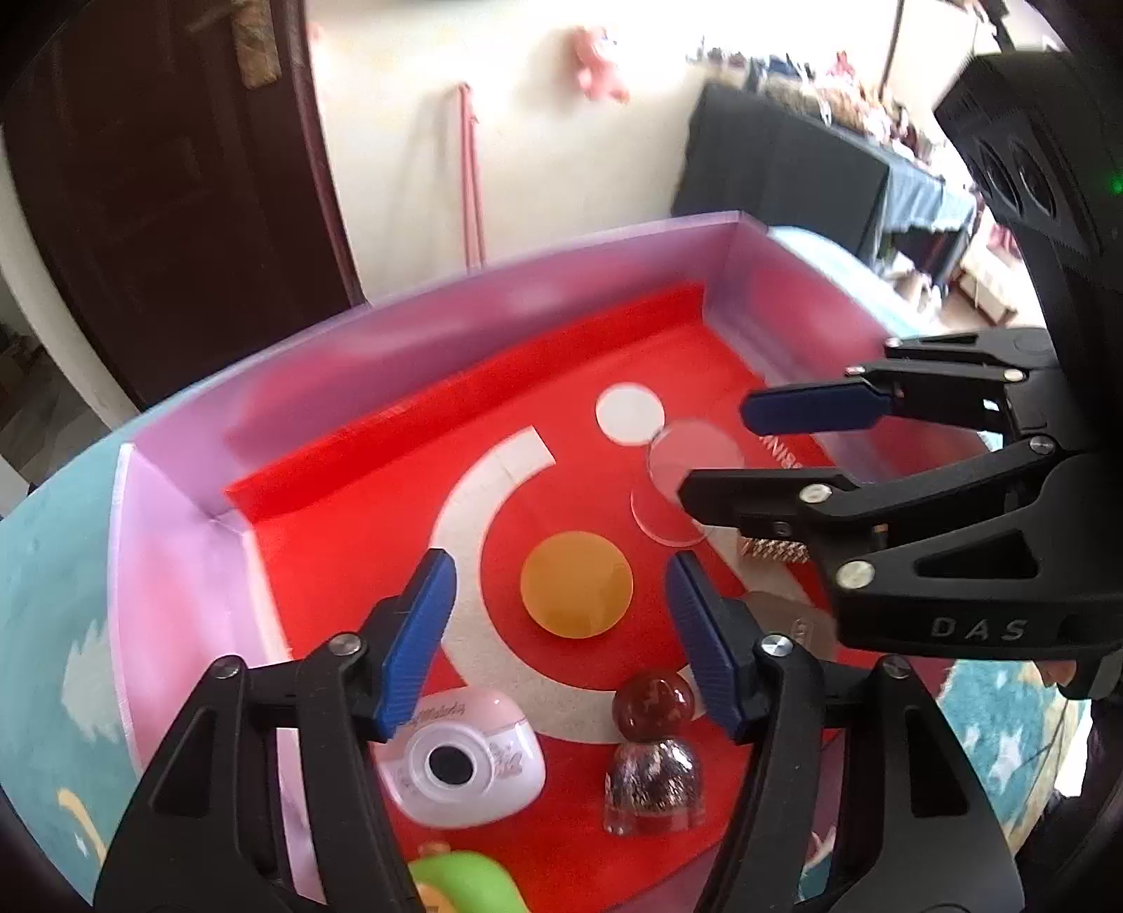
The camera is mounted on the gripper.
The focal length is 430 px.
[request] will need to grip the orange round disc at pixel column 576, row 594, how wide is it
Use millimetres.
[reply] 37 millimetres.
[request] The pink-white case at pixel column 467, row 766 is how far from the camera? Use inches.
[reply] 3.7 inches.
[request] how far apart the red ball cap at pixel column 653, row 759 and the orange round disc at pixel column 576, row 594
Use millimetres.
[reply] 59 millimetres.
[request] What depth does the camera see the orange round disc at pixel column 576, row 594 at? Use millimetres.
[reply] 134 millimetres.
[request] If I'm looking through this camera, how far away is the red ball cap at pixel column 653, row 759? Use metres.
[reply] 0.095 metres.
